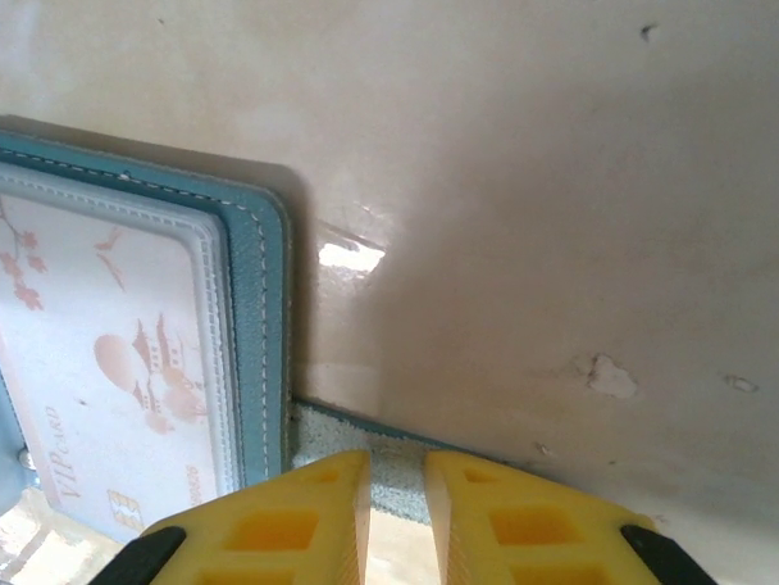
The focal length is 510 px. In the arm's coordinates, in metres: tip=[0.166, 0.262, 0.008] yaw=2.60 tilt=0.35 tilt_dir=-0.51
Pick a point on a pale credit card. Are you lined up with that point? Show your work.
Pale credit card: at (109, 295)
Spot straight below the gripper: (406, 468)
Error right in the image ~ -0.051 m
Error up in the image ~ 0.033 m
Image right, in the arm's axes = (cos(yaw), sin(yaw)) = (cos(2.60), sin(2.60)) = (-0.857, 0.516)
Image up, in the arm's axes = (-sin(yaw), cos(yaw)) = (-0.516, -0.857)
Move = error right * image right + error up * image up = -0.051 * (-0.857, 0.516) + 0.033 * (-0.516, -0.857) = (0.027, -0.055) m
Target = tip + move = (0.166, 0.262) + (0.027, -0.055) = (0.193, 0.207) m
Length of the move = sqrt(0.027**2 + (-0.055)**2) = 0.061 m
Lined up (within 0.02 m)? 0.061 >= 0.02, so no
